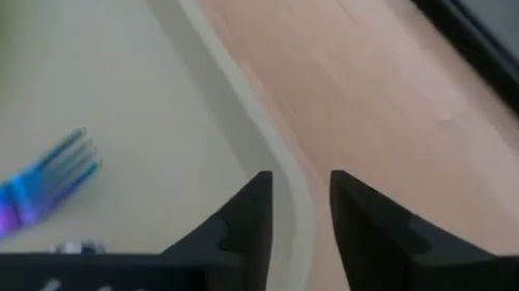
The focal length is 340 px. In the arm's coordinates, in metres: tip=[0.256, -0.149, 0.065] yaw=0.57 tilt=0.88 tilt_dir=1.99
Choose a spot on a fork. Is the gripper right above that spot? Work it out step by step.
Fork: pixel (19, 192)
Where the gripper would land: (271, 219)
Gap right in the image ≈ -0.105 m
Gap up in the image ≈ 0.004 m
Image right, in the arm's axes = (cos(yaw), sin(yaw)) = (cos(0.57), sin(0.57)) = (0.842, 0.540)
Image up, in the arm's axes = (-sin(yaw), cos(yaw)) = (-0.540, 0.842)
Move = gap right · image right + gap up · image up = -0.105 · (0.842, 0.540) + 0.004 · (-0.540, 0.842) = (-0.091, -0.053) m
New position = tip + move = (0.256, -0.149) + (-0.091, -0.053) = (0.165, -0.202) m
Length of the move = √((-0.091)² + (-0.053)²) = 0.105 m
Lined up (within 0.02 m)? 0.105 ≥ 0.02, so no
